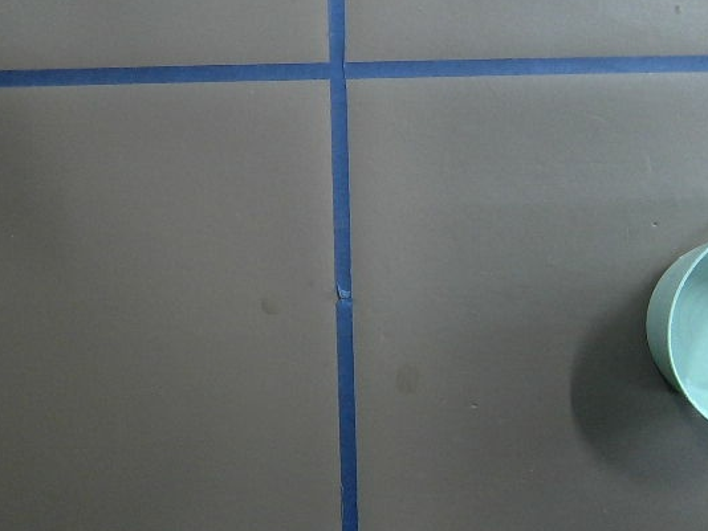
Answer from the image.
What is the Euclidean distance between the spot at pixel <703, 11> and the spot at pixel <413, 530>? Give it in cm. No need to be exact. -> 36
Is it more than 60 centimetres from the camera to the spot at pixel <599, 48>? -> no
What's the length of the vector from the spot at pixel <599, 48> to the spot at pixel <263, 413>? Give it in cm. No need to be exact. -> 29
